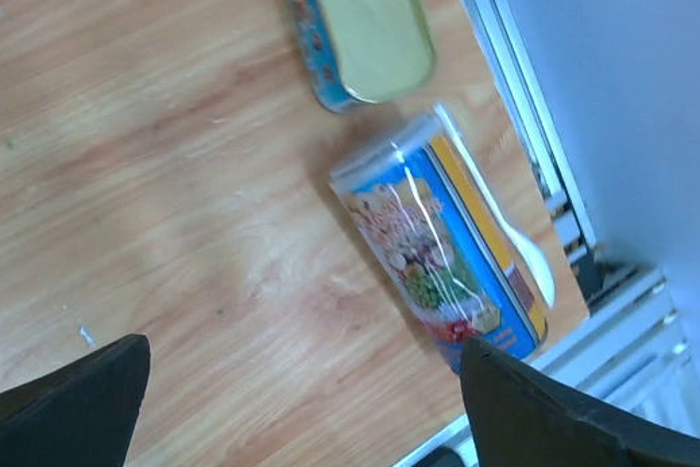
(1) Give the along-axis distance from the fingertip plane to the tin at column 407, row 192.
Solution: Around 120 millimeters forward.
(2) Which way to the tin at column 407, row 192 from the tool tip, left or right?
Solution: For the tin at column 407, row 192, it's right.
